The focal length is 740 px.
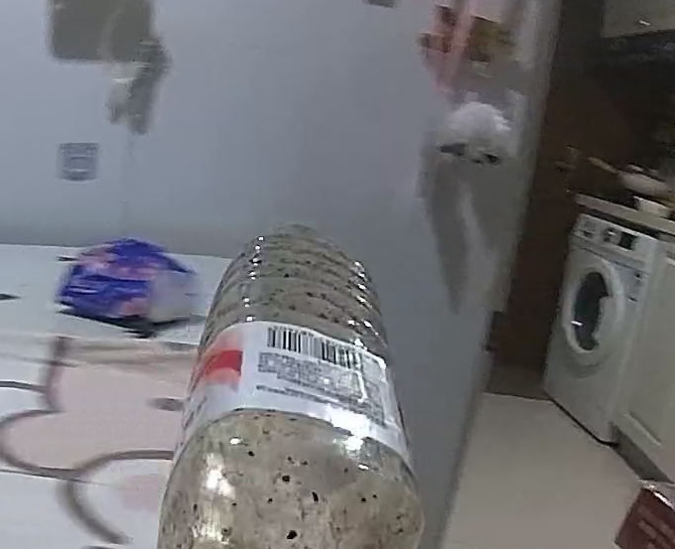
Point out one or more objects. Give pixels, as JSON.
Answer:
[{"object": "clear plastic bottle", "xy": [291, 456]}]

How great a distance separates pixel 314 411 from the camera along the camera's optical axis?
0.494 feet

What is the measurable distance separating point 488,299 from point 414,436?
0.26 metres

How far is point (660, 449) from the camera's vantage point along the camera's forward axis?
2.31 metres

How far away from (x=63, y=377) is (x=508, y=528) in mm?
1678

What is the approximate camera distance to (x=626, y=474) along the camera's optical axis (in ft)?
8.07

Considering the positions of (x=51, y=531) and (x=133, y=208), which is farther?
(x=133, y=208)

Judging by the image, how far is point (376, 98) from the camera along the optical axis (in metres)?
1.10

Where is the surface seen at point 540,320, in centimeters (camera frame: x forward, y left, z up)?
(338.2, -94.4, -18.2)

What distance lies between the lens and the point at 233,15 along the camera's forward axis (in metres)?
1.05

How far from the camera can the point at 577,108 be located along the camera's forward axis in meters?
3.27

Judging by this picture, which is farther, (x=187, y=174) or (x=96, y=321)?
(x=187, y=174)

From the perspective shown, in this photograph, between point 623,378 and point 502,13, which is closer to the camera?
point 502,13

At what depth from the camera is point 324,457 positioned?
0.457 ft

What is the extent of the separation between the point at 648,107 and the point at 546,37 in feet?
8.25

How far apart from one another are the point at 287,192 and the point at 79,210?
0.31 m

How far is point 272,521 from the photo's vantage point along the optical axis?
12.9cm

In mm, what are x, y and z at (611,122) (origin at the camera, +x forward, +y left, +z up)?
(3299, -1274, 776)
